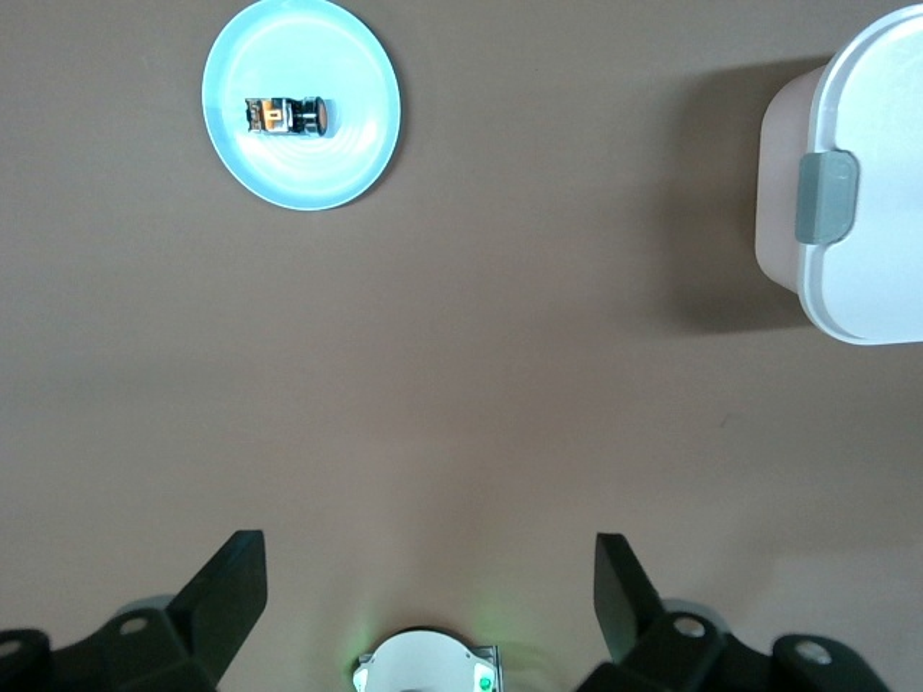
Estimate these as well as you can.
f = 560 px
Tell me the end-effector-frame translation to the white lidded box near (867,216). right 0.303 meters, then up 0.139 meters, then forward 0.254 meters
